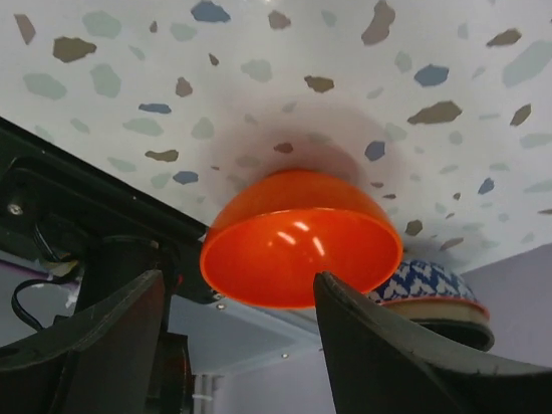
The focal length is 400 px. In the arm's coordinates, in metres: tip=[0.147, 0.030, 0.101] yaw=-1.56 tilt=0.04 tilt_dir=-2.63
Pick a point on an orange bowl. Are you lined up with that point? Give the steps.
Orange bowl: pixel (300, 223)
Spot straight below the gripper: (235, 114)
Gap right in the image ≈ 0.043 m
Gap up in the image ≈ -0.082 m
Image right, in the arm's axes = (cos(yaw), sin(yaw)) = (cos(-1.56), sin(-1.56)) = (0.011, -1.000)
Image up, in the arm's axes = (-sin(yaw), cos(yaw)) = (1.000, 0.011)
Move = gap right * image right + gap up * image up = 0.043 * (0.011, -1.000) + (-0.082) * (1.000, 0.011) = (-0.082, -0.044) m
New position = tip + move = (0.147, 0.030) + (-0.082, -0.044) = (0.065, -0.014) m
Length of the move = sqrt((-0.082)^2 + (-0.044)^2) = 0.093 m
Lined up (within 0.02 m)? 0.093 >= 0.02, so no
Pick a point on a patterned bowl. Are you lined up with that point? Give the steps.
Patterned bowl: pixel (428, 293)
Spot straight below the gripper: (235, 114)
Gap right in the image ≈ 0.127 m
Gap up in the image ≈ -0.105 m
Image right, in the arm's axes = (cos(yaw), sin(yaw)) = (cos(-1.56), sin(-1.56)) = (0.011, -1.000)
Image up, in the arm's axes = (-sin(yaw), cos(yaw)) = (1.000, 0.011)
Move = gap right * image right + gap up * image up = 0.127 * (0.011, -1.000) + (-0.105) * (1.000, 0.011) = (-0.104, -0.128) m
New position = tip + move = (0.147, 0.030) + (-0.104, -0.128) = (0.043, -0.098) m
Length of the move = sqrt((-0.104)^2 + (-0.128)^2) = 0.165 m
Lined up (within 0.02 m)? 0.165 >= 0.02, so no
